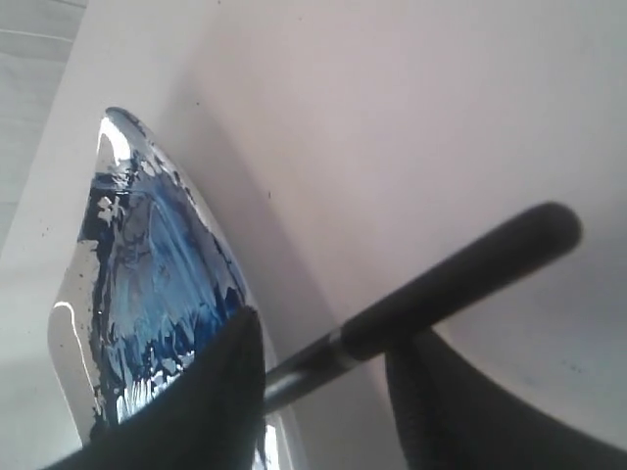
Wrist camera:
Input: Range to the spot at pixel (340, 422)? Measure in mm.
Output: 165 millimeters
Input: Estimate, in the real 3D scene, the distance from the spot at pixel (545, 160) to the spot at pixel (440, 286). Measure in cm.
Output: 4.0 centimeters
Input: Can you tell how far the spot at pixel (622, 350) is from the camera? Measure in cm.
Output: 10.1 centimeters
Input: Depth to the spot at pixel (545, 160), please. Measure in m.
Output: 0.111 meters
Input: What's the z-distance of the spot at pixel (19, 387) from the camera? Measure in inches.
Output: 23.9 inches
